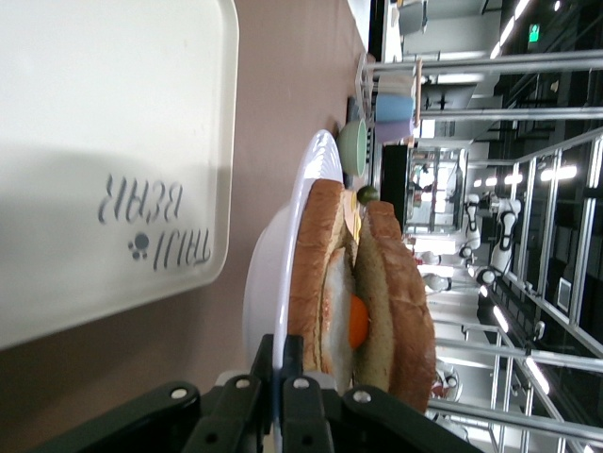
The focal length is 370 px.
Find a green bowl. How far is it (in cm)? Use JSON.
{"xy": [352, 136], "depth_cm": 81.2}
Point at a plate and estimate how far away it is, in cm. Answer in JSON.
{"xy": [268, 276], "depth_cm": 18.0}
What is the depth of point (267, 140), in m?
0.461
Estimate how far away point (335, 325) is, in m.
0.194
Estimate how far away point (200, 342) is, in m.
0.340
